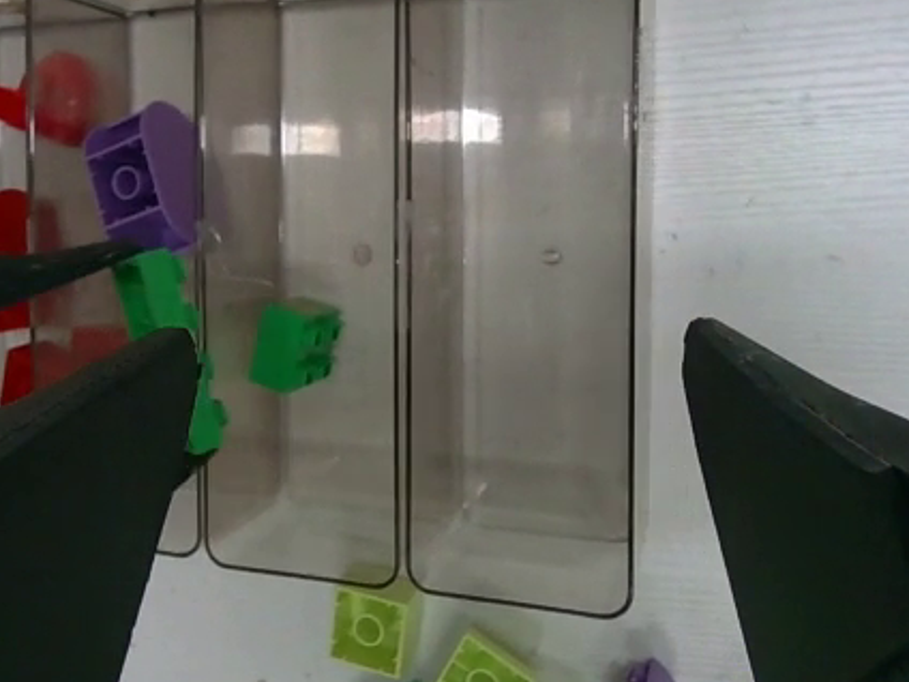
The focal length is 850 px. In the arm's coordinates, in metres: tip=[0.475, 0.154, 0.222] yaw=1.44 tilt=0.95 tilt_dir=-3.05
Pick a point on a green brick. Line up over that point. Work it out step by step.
Green brick: pixel (374, 620)
Where the gripper would land: (602, 297)
Error right in the picture ≈ -0.093 m
Error up in the picture ≈ -0.130 m
Picture right, in the arm's axes = (cos(yaw), sin(yaw)) = (cos(1.44), sin(1.44)) = (0.130, 0.991)
Picture up, in the arm's axes = (-sin(yaw), cos(yaw)) = (-0.991, 0.130)
Move = error right * picture right + error up * picture up = -0.093 * (0.130, 0.991) + (-0.130) * (-0.991, 0.130) = (0.117, -0.109) m
Goal = tip + move = (0.475, 0.154) + (0.117, -0.109) = (0.592, 0.045) m
Distance to move = sqrt(0.117^2 + (-0.109)^2) = 0.160 m
Lined up already (within 0.02 m)? 0.160 >= 0.02, so no
